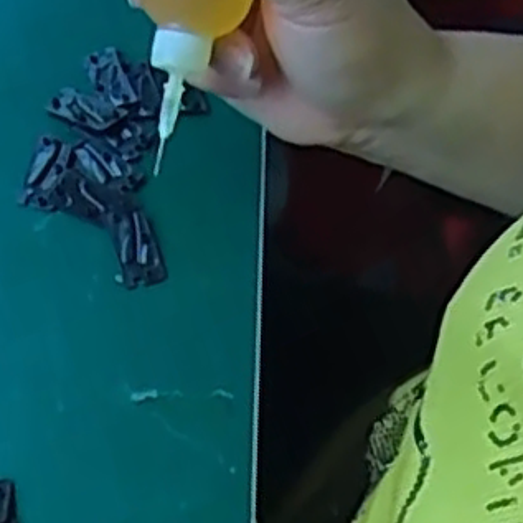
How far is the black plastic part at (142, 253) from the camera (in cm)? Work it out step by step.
Endpoints: (130, 208), (143, 286)
Physical size ≈ 3.1 cm
Size in the image = √((143 - 130)² + (286 - 208)²) = 79 px
Focal length ≈ 980 px
Depth = focal length · physical size / size in the image = 980 · 3.1 / 79 = 38.5 cm
